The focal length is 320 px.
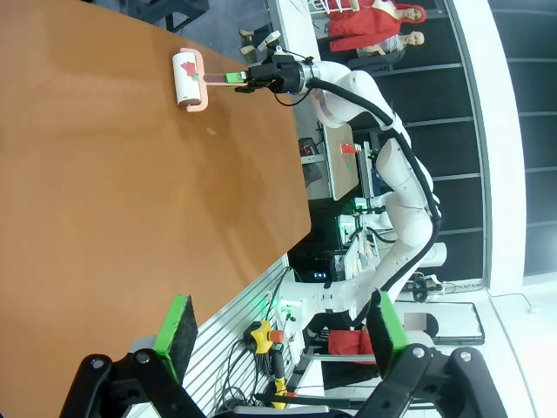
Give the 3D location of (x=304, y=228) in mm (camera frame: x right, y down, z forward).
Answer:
(97, 56, 1183)

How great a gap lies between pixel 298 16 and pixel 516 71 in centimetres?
332.9

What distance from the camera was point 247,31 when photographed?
2432 millimetres

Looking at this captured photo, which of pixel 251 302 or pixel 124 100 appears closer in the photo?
pixel 124 100

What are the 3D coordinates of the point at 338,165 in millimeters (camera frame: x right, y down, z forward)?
(450, -360, 2294)

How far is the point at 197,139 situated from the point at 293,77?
0.243 m

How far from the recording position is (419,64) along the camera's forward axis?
10.856 ft

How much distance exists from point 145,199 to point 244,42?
2507mm

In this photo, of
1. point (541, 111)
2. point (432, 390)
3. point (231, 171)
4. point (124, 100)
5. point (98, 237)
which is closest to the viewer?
point (432, 390)

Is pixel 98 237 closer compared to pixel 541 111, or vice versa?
pixel 98 237

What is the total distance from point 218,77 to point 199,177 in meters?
0.211

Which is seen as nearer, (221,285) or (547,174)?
(221,285)

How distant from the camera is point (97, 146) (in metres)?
0.382

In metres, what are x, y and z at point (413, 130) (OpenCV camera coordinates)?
(1.659, -1.022, 3.536)

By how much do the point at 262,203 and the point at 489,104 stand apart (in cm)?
356.0

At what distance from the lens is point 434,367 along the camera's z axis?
3.85 inches

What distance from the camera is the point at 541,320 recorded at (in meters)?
2.483

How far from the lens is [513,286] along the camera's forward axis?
328.3cm

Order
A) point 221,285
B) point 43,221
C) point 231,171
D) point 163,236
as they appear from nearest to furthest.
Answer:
point 43,221 < point 163,236 < point 221,285 < point 231,171

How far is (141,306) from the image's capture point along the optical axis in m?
0.431

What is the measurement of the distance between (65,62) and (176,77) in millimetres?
245

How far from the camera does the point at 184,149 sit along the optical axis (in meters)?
0.568

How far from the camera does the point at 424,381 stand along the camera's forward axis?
0.096 meters
